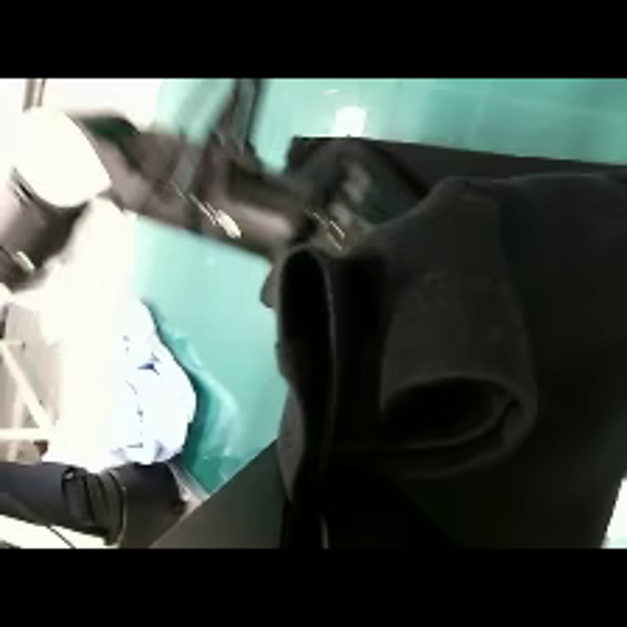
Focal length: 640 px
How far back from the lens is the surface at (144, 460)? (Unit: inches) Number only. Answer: 30.0
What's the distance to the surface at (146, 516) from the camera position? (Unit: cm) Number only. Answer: 71.7
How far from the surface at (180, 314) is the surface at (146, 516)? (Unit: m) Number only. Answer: 0.237
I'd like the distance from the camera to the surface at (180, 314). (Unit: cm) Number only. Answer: 77.2
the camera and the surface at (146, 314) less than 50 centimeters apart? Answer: no
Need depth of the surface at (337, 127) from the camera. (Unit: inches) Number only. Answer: 22.0
